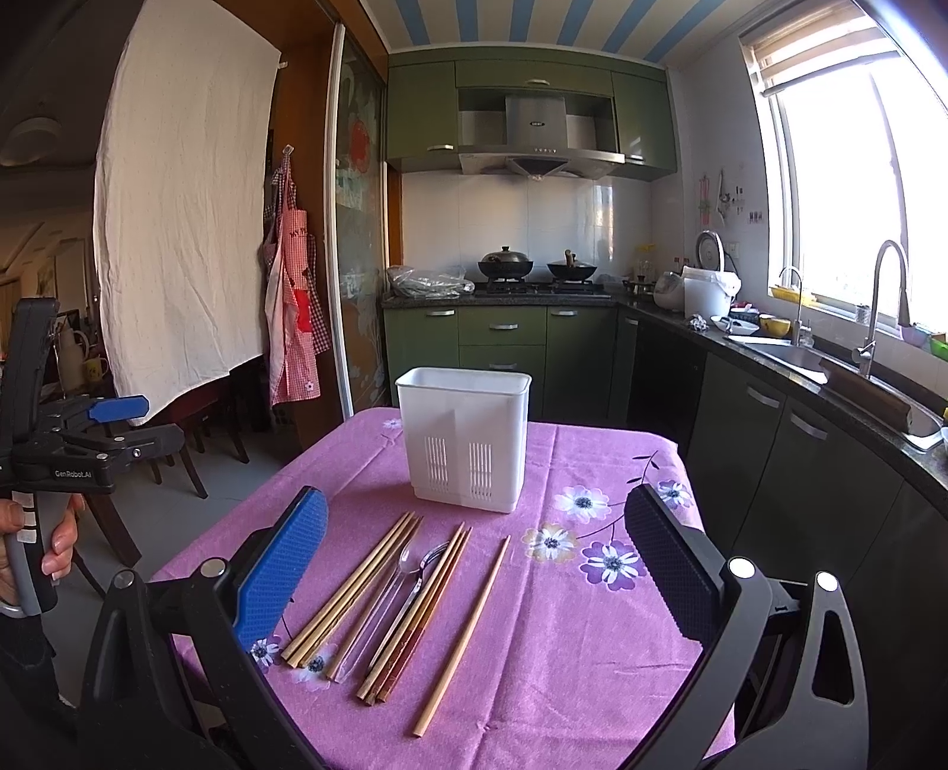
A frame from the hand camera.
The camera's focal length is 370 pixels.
From the lens, the desk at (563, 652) is about 23.9 cm away.
The holder is roughly 14.1 cm across.
Measured in 3D, the distance from the holder at (463, 436) to the desk is 24.3 cm.
Measured from the camera, the holder is 39.4 cm away.
